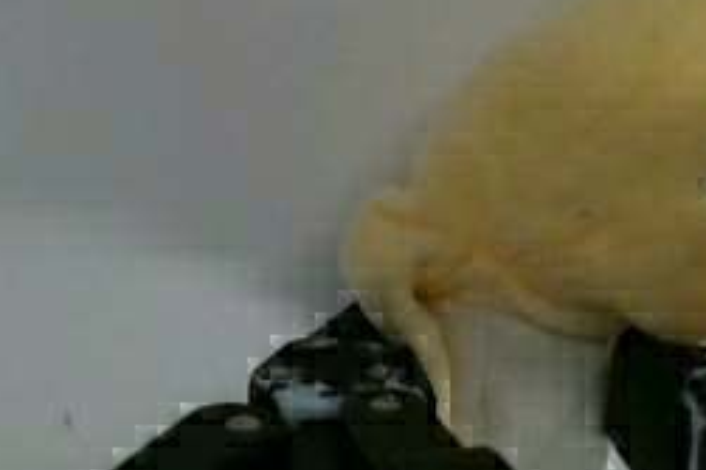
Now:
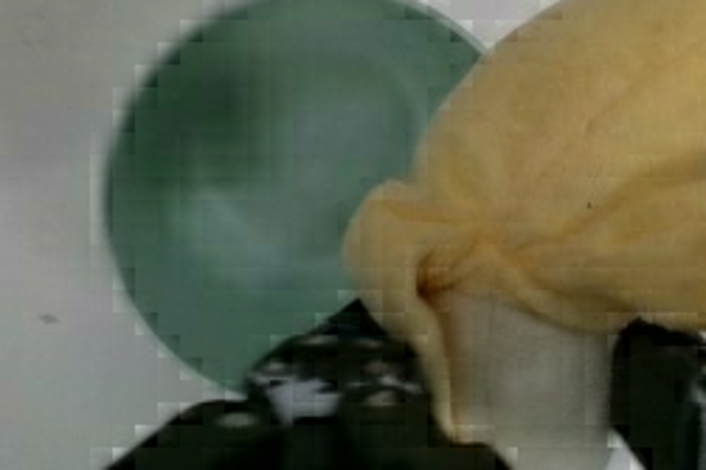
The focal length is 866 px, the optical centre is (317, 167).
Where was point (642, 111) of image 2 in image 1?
moved
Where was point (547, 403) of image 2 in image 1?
moved
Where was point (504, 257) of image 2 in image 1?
moved
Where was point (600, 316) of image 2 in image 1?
moved
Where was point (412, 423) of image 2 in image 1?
on the gripper
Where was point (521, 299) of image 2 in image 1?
moved
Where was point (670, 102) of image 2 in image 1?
moved
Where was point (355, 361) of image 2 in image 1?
on the gripper
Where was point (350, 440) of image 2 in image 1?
on the gripper
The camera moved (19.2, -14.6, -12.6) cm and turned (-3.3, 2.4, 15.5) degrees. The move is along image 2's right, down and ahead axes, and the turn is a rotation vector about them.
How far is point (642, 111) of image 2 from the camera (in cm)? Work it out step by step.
In image 1: it moved, so can't triangulate
Estimated depth ≈ 13.9 cm
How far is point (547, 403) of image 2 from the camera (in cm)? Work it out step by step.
In image 1: it moved, so can't triangulate
Estimated depth ≈ 14.1 cm
